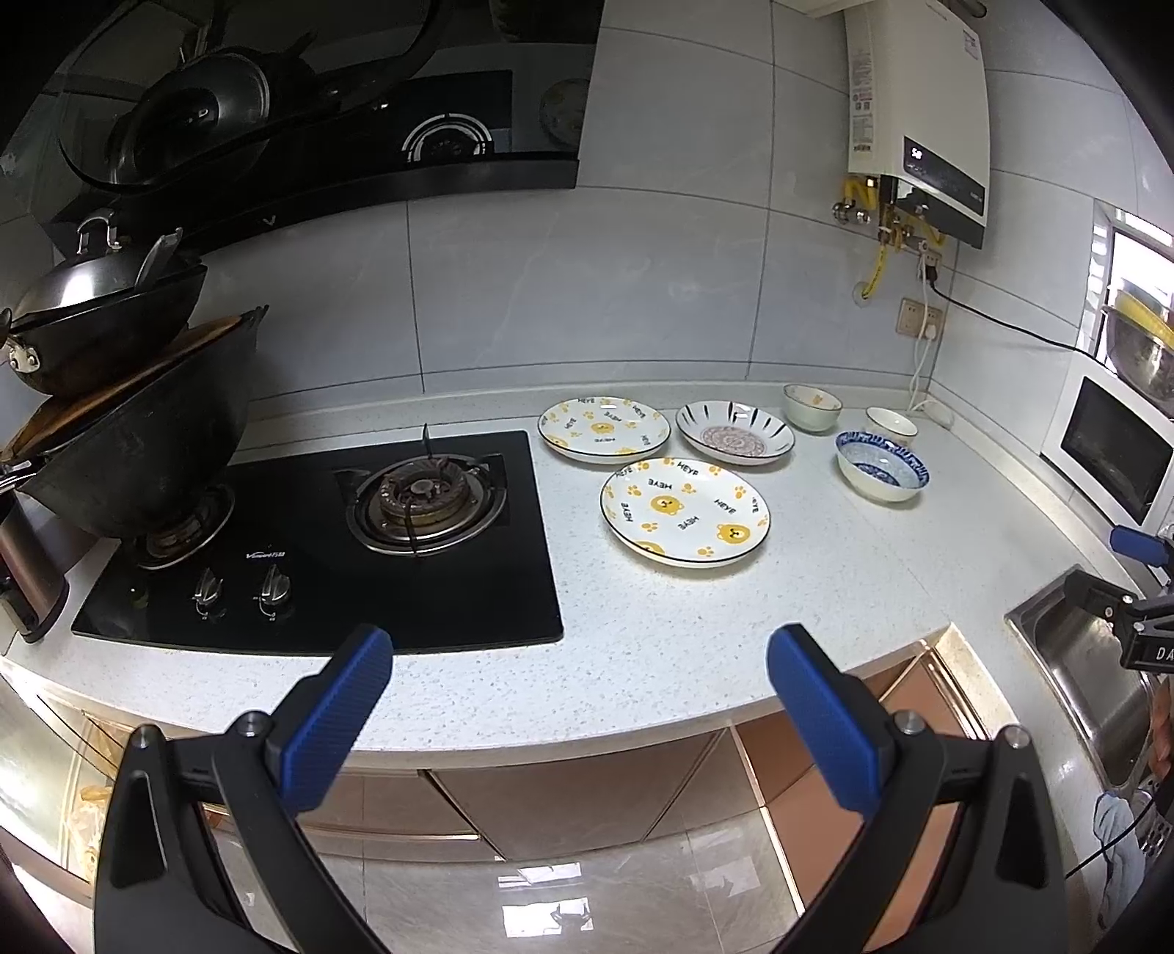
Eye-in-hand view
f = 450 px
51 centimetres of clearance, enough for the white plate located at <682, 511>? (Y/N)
Y
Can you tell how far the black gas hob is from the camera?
51.7 centimetres
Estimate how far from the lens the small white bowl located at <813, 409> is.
77.9 centimetres
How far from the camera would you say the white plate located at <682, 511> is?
60.2 centimetres
